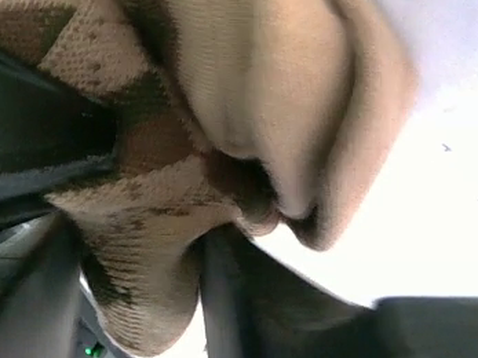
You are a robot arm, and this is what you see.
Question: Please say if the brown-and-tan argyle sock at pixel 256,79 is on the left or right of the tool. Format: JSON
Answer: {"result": "right"}

